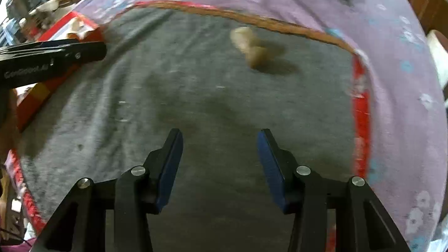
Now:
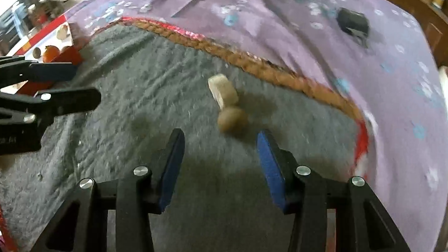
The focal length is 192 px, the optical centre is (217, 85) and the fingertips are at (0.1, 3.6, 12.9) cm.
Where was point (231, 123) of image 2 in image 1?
[259, 58]
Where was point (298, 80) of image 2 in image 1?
[300, 28]
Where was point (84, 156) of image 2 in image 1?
[128, 113]
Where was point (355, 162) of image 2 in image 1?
[355, 81]
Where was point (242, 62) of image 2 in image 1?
[254, 20]
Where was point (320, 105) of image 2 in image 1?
[321, 43]
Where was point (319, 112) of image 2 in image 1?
[321, 48]
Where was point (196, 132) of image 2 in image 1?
[230, 72]
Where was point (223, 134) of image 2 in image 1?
[253, 70]
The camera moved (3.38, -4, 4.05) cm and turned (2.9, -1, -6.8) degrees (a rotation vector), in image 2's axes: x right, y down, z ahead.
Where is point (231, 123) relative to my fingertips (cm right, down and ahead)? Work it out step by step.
In image 1: (259, 58)
Lens distortion: small
With the camera's turn undone = (259, 58) rotated by (-2.9, 1, 6.8) degrees = (265, 73)
Parallax in y = 73 - 123 = -50 px
Pixels from centre = 73 - 85 = -12 px
Depth = (focal length * move down - pixels from centre * move ahead) / parallax = (192 * (-4) - (-12) * 4.05) / (-50) = (-768 - (-48.6)) / (-50) = -719.4 / (-50) = 14.4 cm
Right of the camera = (x - centre x) * depth / focal length = (231 - 217) * 14.4 / 192 = 1.1 cm
Down from the camera = (y - centre y) * depth / focal length = (123 - 85) * 14.4 / 192 = 2.9 cm
Offset = (right, down, depth) - fingertips = (1.1, 2.9, 14.4) - (0.1, 3.6, 12.9) = (1.0, -0.7, 1.5) cm
Between the fingers? no
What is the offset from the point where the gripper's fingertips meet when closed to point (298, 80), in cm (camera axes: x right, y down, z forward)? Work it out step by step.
In image 1: (300, 28)
Lens distortion: too large to triangulate
Depth by eye ~ 16.7 cm
Right of the camera ~ 7.6 cm
Down from the camera ~ -0.5 cm
Offset = (right, down, depth) - fingertips = (7.6, -0.5, 16.7) - (0.1, 3.6, 12.9) = (7.5, -4.1, 3.8) cm
Between the fingers? no
